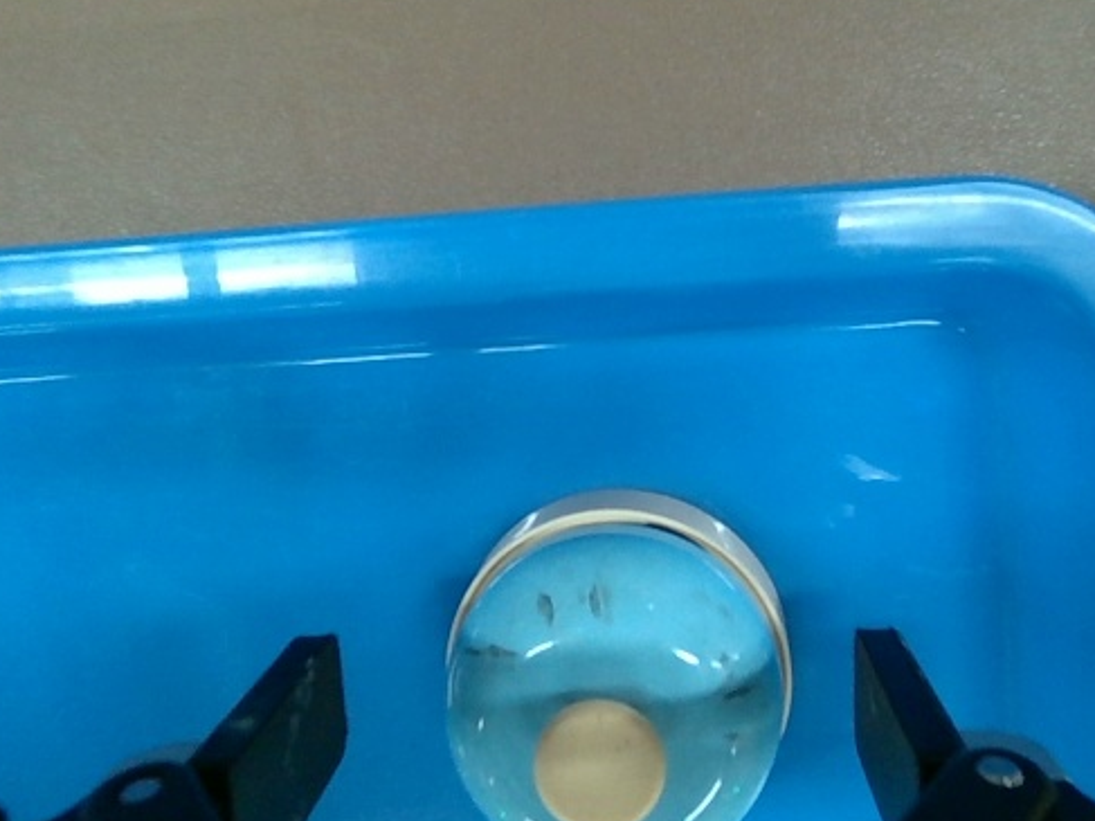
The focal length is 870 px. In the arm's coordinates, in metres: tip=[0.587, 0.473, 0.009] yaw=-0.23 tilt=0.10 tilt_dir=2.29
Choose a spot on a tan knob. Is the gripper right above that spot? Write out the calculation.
Tan knob: pixel (601, 770)
Spot straight below the gripper: (598, 646)
Gap right in the image ≈ 0.005 m
Gap up in the image ≈ -0.004 m
Image right, in the arm's axes = (cos(yaw), sin(yaw)) = (cos(-0.23), sin(-0.23)) = (0.974, -0.228)
Image up, in the arm's axes = (-sin(yaw), cos(yaw)) = (0.228, 0.974)
Move = gap right × image right + gap up × image up = 0.005 × (0.974, -0.228) + (-0.004) × (0.228, 0.974) = (0.004, -0.005) m
Target = tip + move = (0.587, 0.473) + (0.004, -0.005) = (0.591, 0.468) m
Distance to move = √(0.004² + (-0.005)²) = 0.006 m
Lined up (within 0.02 m)? 0.006 < 0.02, so yes
